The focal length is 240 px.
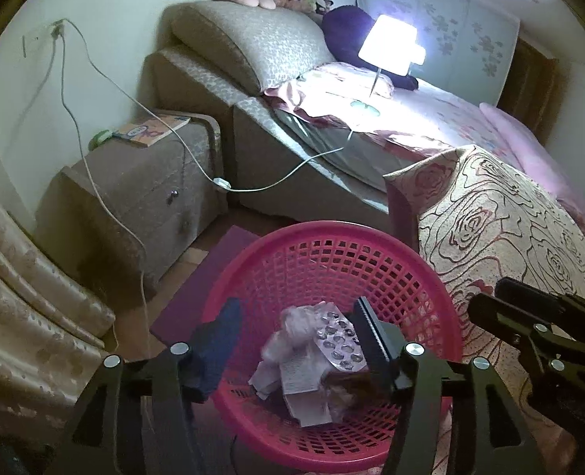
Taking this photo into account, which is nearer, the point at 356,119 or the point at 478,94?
the point at 356,119

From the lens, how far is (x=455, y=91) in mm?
2330

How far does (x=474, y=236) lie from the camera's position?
0.194 m

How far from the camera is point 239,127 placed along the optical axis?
712 millimetres

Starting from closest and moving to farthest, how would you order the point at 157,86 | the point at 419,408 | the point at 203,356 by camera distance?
the point at 419,408 < the point at 203,356 < the point at 157,86

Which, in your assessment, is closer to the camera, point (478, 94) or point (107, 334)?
point (107, 334)

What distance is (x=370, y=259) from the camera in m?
0.236

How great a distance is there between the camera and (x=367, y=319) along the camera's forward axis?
0.094m

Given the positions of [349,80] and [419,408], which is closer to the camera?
[419,408]

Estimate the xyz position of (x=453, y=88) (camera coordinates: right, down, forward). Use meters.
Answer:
(2.232, -2.103, 2.319)

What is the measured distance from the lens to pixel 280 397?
8.01 inches

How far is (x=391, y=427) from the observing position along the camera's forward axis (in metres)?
0.138

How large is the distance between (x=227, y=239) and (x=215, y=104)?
0.524 m

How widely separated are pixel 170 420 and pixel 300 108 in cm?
80.6

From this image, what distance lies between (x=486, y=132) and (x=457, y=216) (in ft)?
3.977

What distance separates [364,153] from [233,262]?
0.613m

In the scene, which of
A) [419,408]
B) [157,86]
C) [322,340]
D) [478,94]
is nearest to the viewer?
[419,408]

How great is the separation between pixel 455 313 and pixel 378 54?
0.726 metres

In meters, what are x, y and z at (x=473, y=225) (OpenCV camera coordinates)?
(0.191, -0.014, 0.204)

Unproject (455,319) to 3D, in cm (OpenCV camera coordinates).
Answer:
(14.1, 6.9, 16.5)

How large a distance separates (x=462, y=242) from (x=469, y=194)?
7.2 centimetres

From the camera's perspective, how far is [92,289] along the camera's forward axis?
2.265 feet

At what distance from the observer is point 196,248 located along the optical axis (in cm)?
87.5
